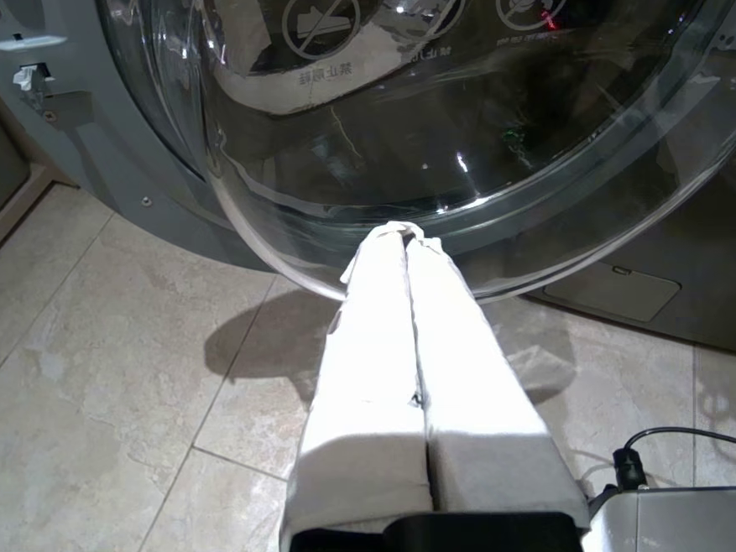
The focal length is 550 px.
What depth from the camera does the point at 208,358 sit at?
879 mm

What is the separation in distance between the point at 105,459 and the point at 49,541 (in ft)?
0.400

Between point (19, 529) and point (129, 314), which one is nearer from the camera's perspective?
point (19, 529)

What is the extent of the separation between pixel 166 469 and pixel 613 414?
2.189 ft

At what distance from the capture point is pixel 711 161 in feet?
1.133

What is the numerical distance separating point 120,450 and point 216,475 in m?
0.153

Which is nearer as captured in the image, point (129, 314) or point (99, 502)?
point (99, 502)

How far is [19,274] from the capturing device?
0.970 metres

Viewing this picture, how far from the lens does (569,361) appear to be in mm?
874

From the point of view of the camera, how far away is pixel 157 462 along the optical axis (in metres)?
0.790

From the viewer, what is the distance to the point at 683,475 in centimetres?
77.8

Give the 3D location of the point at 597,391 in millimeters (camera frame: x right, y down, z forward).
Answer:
(350, 178, 848)

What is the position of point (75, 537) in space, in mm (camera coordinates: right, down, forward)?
(-407, 362, 739)

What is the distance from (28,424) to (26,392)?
55 mm

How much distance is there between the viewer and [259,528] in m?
0.744

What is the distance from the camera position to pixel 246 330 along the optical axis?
0.905 metres

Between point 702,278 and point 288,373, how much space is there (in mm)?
613

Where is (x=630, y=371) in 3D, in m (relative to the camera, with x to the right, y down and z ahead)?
(0.408, 0.150, 0.866)

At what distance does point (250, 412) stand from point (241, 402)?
0.074 feet

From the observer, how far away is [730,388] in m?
0.852
